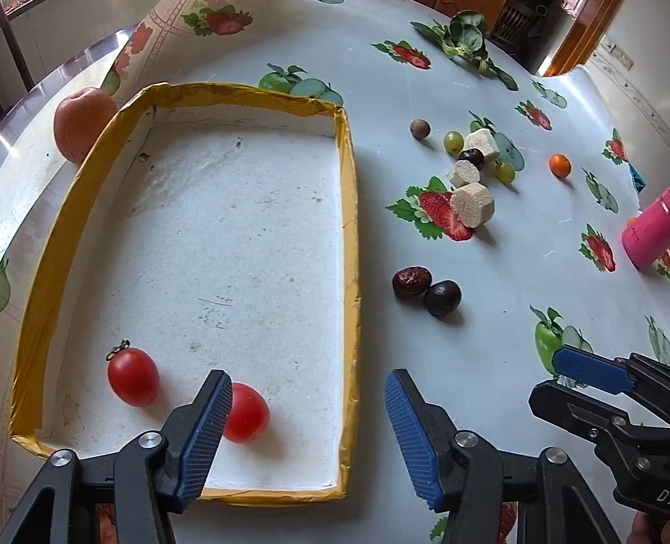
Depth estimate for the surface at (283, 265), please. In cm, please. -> Approx. 21.5 centimeters
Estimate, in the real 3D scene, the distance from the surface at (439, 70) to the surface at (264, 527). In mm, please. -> Approx. 536 millimeters
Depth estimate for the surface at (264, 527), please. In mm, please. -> Approx. 139 millimeters
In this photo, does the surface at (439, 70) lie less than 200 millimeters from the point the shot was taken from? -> No
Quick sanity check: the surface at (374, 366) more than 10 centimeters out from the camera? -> Yes
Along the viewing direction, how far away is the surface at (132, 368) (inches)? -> Approx. 5.5 inches
